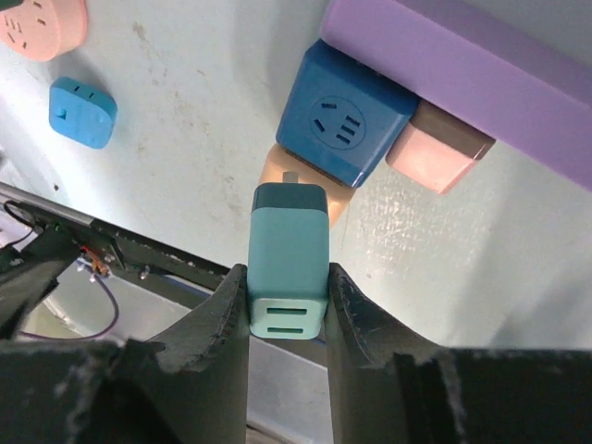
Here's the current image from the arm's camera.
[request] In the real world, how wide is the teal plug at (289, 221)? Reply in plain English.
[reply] I'd estimate 1.0 in.
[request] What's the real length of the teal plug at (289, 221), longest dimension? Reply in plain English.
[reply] 2.1 in or so.
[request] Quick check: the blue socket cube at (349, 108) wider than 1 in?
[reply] yes
